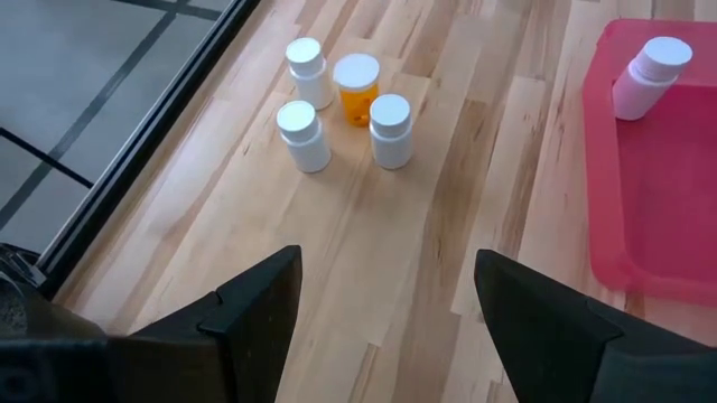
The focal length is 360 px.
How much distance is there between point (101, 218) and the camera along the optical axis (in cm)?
37.8

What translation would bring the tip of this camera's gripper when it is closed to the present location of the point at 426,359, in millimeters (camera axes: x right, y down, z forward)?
(43, 107, 185)

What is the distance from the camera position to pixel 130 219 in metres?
0.380

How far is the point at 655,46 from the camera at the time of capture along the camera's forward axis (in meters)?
0.317

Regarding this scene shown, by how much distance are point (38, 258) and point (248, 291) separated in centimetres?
42.2

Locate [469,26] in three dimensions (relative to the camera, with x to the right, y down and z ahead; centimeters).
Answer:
(13.7, -22.5, 45.4)

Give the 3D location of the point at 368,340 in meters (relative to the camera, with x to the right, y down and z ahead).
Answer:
(0.006, 0.115, 0.305)

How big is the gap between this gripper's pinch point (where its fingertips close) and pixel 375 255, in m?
0.229

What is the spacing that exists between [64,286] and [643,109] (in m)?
0.597

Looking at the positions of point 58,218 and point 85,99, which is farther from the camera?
point 85,99

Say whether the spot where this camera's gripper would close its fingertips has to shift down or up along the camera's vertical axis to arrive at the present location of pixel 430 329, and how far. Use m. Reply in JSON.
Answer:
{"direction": "down", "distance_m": 0.086}

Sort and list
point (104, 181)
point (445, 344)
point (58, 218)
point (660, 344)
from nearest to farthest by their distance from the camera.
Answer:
point (660, 344) → point (445, 344) → point (104, 181) → point (58, 218)

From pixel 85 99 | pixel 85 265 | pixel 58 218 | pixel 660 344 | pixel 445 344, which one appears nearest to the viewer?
pixel 660 344

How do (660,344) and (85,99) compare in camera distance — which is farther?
(85,99)

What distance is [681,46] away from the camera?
12.38 inches

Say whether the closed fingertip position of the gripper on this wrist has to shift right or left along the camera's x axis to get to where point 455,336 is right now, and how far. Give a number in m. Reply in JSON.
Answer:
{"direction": "right", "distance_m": 0.068}

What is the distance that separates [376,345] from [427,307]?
54 mm

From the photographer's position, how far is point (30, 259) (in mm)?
355

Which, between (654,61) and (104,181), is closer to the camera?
(654,61)

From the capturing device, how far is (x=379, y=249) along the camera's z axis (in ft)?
1.114

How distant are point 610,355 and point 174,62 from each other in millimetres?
2083

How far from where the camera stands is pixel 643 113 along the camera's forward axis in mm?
360

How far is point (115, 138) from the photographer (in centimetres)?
156.6

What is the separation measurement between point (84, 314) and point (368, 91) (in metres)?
0.343

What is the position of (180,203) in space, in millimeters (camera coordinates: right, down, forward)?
(-191, -2, 383)

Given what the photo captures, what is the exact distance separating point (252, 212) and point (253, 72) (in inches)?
7.74

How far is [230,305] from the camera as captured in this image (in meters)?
0.068
